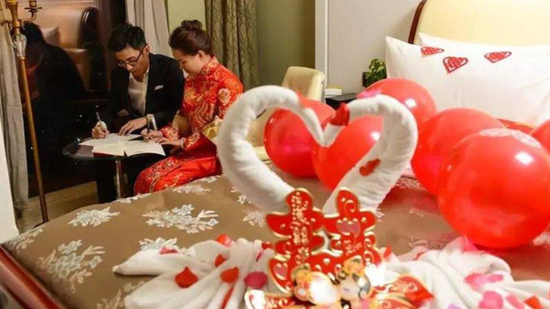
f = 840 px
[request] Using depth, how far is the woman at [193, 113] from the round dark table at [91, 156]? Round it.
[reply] Roughly 0.6 meters.
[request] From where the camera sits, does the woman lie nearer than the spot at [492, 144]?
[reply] Nope.
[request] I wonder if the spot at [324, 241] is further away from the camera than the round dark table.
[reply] Nope.
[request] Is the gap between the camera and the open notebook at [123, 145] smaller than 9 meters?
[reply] Yep.
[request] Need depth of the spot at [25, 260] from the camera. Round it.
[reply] Roughly 3.4 meters.
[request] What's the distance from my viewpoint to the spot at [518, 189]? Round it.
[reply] Roughly 3.1 meters.
